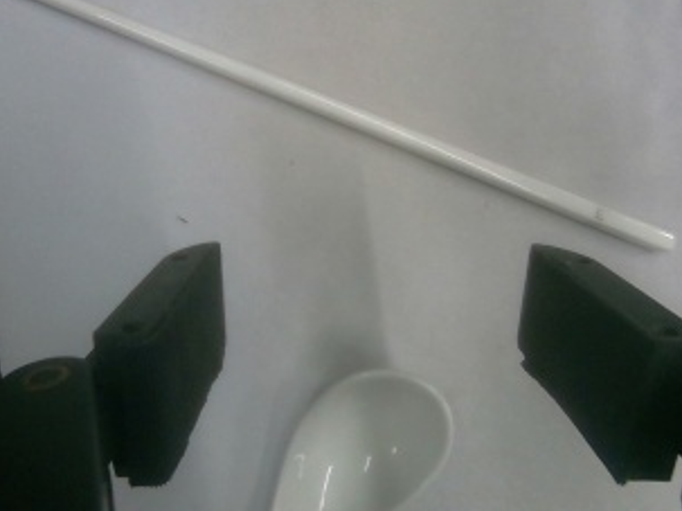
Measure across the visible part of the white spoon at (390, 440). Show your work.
Physical size ≈ 5.0 cm
Endpoints: (291, 440), (451, 440)
Size in pixels = 451 − 291 = 160 px
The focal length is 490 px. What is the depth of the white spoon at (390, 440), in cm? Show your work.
Depth = focal length × physical size ÷ size in pixels = 490 × 5.0 ÷ 160 = 15.3 cm
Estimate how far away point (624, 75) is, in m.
0.17
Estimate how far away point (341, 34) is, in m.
0.15
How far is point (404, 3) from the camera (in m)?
0.16
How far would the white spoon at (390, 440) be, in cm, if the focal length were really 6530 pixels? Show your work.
Depth = focal length × physical size ÷ size in pixels = 6530 × 5.0 ÷ 160 = 204.1 cm
